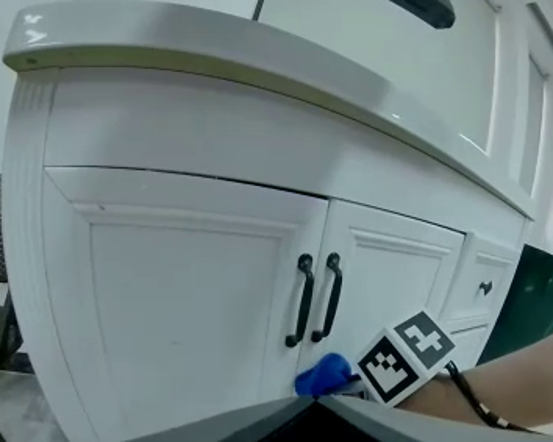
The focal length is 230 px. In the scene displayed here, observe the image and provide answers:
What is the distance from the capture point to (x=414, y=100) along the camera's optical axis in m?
0.252

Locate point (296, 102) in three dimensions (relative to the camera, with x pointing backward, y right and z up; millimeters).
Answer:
(-243, 17, 123)

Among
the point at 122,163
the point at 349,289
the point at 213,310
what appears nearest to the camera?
the point at 122,163

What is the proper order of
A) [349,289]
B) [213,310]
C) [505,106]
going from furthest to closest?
[505,106] → [349,289] → [213,310]

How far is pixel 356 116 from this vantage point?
0.254 m

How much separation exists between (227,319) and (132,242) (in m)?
0.127

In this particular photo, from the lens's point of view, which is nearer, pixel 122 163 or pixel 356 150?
pixel 122 163

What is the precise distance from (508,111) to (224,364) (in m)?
2.103

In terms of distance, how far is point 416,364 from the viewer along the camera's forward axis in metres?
0.158

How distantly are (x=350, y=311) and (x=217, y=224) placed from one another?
0.212 meters

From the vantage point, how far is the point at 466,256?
0.351 metres

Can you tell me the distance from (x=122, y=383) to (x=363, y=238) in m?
0.348

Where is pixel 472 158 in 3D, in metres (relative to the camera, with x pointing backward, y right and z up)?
(-0.301, 0.297, 0.117)

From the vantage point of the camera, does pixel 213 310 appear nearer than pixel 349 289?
Yes

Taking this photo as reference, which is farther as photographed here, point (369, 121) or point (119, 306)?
point (369, 121)

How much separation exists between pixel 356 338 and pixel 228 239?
24.0cm

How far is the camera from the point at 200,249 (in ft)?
0.773

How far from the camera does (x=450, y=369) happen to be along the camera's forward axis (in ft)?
0.505

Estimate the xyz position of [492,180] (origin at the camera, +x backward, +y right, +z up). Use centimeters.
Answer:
(-33.0, 38.1, 9.9)

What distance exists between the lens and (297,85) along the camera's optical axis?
0.218 metres

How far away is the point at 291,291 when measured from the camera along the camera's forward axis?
0.269 m

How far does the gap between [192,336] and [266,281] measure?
10.4 centimetres

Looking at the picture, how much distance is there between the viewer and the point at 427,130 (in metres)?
0.263
